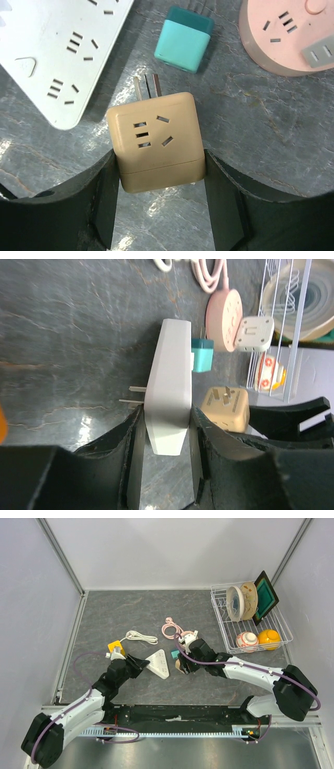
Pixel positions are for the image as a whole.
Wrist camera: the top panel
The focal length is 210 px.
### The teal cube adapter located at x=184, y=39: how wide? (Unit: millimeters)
40 millimeters

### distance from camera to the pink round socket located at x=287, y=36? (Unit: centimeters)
The camera is 15.8 centimeters from the pink round socket located at x=287, y=36.

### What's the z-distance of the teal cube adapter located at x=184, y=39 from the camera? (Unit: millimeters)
The camera is 170 millimeters from the teal cube adapter located at x=184, y=39.

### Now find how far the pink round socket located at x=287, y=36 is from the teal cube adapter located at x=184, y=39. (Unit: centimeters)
approx 8.1 centimeters

